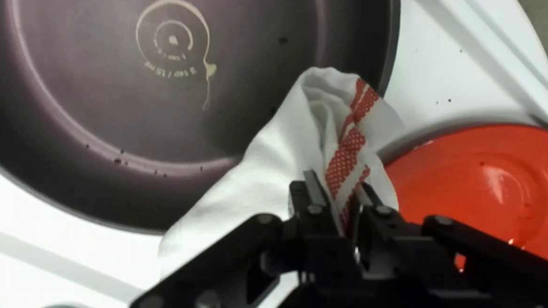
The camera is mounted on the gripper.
1. Tell me the distance from the camera to the surface at (408, 88). In cm, please. Format: JSON
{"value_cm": 30.3}
2. What is the distance between the camera and the white towel @ (253, 179)? In cm, please. Format: JSON
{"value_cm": 16.9}
3. depth of the surface at (323, 200)
In cm, please. Format: JSON
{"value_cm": 13.8}
4. The surface at (105, 306) is how far from the camera? In cm, please. Format: JSON
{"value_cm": 41.7}
5. depth of the surface at (182, 151)
In cm, please. Format: JSON
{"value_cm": 31.6}
